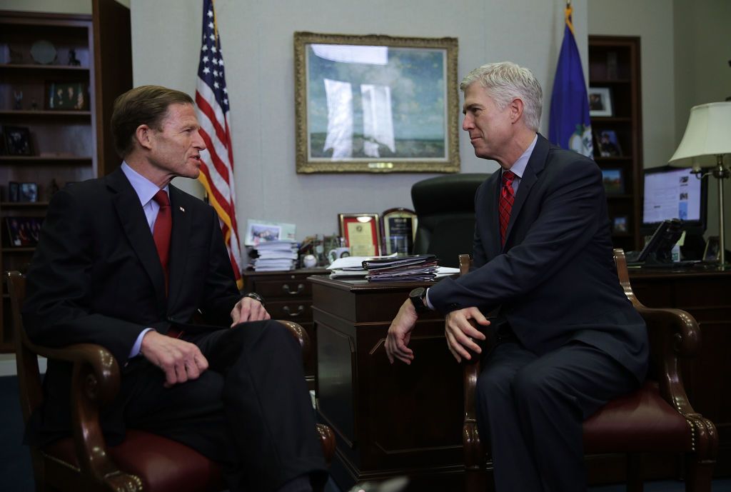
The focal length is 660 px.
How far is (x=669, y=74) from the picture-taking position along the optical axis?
22.0 ft

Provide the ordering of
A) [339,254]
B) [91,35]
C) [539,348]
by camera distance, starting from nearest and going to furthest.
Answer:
[539,348], [339,254], [91,35]

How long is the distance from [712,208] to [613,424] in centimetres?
501

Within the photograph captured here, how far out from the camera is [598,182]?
1.92 m

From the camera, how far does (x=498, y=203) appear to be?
6.90 feet

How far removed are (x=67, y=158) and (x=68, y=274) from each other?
4785mm

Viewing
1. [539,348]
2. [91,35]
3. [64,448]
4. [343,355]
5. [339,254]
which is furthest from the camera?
[91,35]

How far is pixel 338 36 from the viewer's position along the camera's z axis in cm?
461

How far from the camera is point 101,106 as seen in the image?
15.0ft

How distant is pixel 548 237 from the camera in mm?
1817

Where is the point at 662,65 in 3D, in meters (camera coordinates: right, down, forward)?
(3.04, -1.85, 6.71)

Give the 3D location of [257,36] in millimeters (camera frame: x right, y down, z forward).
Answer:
(-753, -1461, 4562)

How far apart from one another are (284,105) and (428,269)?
2633 mm

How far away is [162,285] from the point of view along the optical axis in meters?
1.76

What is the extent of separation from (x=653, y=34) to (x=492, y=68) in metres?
5.52

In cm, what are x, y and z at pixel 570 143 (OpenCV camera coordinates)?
(149, -75, 476)

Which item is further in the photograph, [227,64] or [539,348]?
[227,64]

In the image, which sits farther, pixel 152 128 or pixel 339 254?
pixel 339 254

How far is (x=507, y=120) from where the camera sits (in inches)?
80.8

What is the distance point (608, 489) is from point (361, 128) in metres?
2.96

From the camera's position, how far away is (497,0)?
4891mm

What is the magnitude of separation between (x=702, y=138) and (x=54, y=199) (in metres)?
2.80

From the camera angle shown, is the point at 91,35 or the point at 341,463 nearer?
the point at 341,463
